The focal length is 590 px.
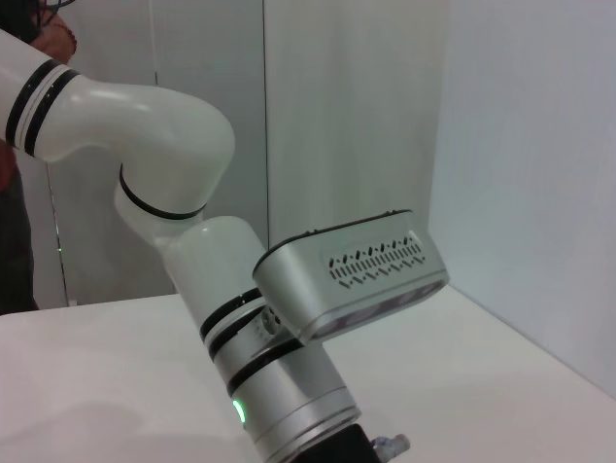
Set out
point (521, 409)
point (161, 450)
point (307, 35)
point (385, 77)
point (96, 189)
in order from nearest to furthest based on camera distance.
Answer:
point (161, 450) → point (521, 409) → point (385, 77) → point (307, 35) → point (96, 189)

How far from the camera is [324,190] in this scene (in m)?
1.552

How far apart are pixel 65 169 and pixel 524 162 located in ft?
4.773

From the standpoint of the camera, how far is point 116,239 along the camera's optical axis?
1.865 m

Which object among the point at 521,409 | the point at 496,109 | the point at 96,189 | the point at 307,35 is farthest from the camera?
the point at 96,189

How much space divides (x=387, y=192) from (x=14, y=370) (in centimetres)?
83.3

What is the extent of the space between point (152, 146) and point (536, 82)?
43.4 centimetres

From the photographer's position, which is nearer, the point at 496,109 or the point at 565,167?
the point at 565,167

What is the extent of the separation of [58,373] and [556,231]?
0.517 m

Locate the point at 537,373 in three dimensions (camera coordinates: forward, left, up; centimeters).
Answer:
(59.5, -23.2, -14.4)

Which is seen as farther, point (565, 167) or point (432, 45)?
point (432, 45)

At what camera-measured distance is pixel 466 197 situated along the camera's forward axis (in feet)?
2.461

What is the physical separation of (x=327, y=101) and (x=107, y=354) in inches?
40.14

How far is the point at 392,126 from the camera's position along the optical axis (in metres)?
1.203

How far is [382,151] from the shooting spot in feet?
4.095

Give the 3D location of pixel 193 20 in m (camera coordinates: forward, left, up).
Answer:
(1.712, 0.328, 0.606)

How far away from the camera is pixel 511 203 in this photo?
0.672 metres

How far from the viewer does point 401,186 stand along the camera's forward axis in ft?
3.895

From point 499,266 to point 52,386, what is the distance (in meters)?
0.497

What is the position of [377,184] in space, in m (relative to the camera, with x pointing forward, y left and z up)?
(1.278, -0.151, 0.103)

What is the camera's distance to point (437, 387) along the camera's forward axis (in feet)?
1.864

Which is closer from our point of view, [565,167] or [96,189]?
[565,167]

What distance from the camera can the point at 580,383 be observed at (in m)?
0.581
